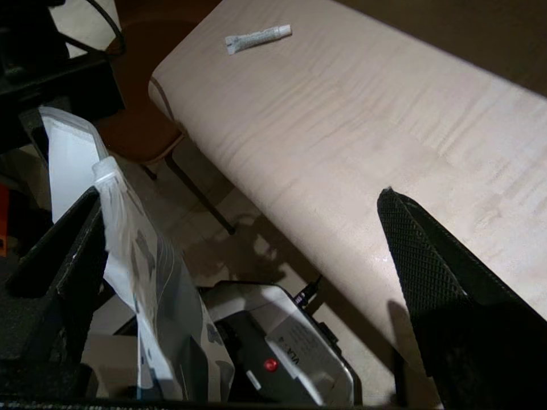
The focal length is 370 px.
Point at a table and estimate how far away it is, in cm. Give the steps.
Pixel: (366, 143)
Edge pixels: (333, 284), (439, 50)
Size in the image = √((439 − 333)² + (284 − 50)²) = 257 px
Real size ≈ 23.1 cm
Distance from the camera = focal length × real size ÷ size in the image = 370 × 23.1 ÷ 257 = 33.3 cm
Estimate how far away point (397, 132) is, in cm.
32.0
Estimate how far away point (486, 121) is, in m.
0.293
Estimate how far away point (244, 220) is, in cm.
119.5
